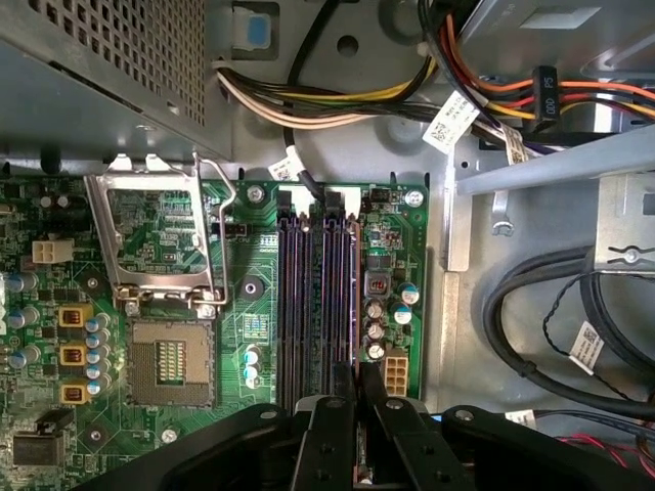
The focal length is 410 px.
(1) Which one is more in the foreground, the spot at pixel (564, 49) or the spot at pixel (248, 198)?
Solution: spot at pixel (564, 49)
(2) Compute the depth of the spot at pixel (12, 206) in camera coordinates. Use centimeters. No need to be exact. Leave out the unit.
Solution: 19
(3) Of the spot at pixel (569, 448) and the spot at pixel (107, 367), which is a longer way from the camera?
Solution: spot at pixel (107, 367)
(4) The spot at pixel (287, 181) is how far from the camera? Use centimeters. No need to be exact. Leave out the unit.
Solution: 18
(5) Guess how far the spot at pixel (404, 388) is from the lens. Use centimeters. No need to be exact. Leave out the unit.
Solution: 18
